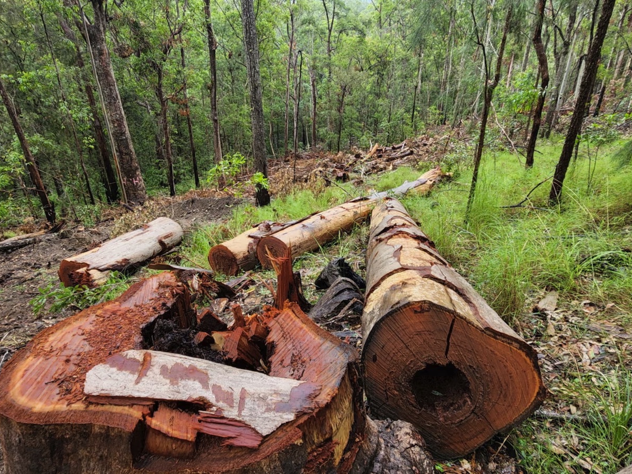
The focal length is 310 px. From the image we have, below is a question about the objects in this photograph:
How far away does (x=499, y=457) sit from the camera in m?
1.53

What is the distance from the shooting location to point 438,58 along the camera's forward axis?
23980mm

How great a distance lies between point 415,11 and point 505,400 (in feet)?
56.3

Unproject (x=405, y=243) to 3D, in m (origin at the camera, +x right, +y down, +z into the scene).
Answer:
(0.73, 0.05, 2.56)

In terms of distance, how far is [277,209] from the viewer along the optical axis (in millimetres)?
6493

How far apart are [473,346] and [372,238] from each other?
197cm

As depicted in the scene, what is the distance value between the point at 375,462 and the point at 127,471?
2.83 ft

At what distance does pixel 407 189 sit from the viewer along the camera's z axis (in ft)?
20.1

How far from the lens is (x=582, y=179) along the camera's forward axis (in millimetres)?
4552

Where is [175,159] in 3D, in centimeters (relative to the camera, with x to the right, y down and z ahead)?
(-1006, -555, 2160)

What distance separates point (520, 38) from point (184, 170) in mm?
19349

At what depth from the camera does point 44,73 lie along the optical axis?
34.3ft

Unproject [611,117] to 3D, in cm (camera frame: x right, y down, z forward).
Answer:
(386, -157, 418)

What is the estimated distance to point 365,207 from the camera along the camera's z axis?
4.88 meters

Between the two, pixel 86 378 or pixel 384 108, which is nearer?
pixel 86 378

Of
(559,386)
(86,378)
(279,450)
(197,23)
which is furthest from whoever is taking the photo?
(197,23)

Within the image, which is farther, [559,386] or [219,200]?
[219,200]

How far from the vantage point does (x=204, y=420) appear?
1.00 metres

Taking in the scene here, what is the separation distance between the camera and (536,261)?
2.84m

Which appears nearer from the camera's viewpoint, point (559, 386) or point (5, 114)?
point (559, 386)

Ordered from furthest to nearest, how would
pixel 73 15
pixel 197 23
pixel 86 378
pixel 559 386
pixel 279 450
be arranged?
pixel 197 23
pixel 73 15
pixel 559 386
pixel 86 378
pixel 279 450

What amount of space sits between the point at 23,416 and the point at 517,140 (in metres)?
13.0

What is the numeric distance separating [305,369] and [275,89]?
25.1 metres
